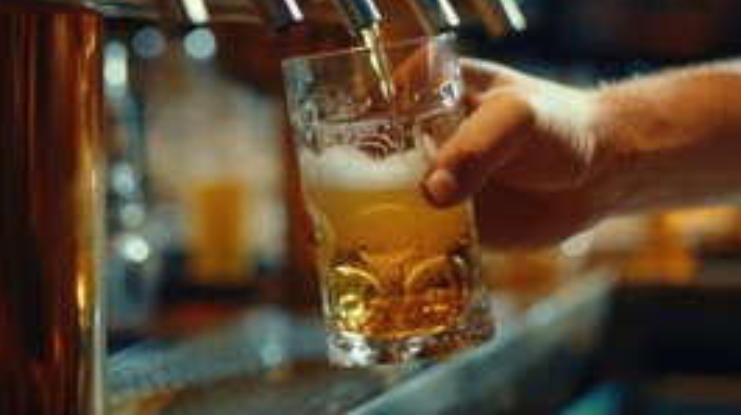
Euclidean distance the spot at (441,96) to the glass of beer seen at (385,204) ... 2.2 inches
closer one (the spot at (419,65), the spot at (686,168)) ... The spot at (419,65)
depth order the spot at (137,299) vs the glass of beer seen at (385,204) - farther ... The spot at (137,299)
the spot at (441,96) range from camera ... 43.4 inches
